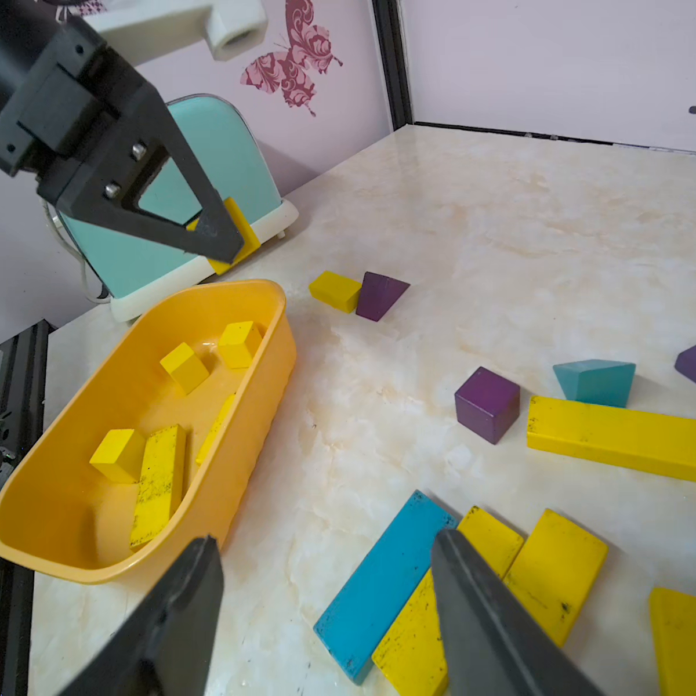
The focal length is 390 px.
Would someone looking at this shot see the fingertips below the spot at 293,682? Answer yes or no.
No.
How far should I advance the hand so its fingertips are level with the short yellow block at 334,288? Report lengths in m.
Estimated 0.322 meters.
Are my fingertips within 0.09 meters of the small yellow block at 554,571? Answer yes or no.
No.
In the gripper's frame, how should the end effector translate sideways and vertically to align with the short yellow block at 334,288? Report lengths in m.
In the gripper's frame, pointing the fingers straight at the short yellow block at 334,288 calls for a shift of 0.006 meters right and 0.053 meters down.
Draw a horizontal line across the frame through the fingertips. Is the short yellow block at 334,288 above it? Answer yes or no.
Yes.
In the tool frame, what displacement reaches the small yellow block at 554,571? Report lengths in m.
It's 0.109 meters right, 0.091 meters down and 0.059 meters forward in the gripper's frame.
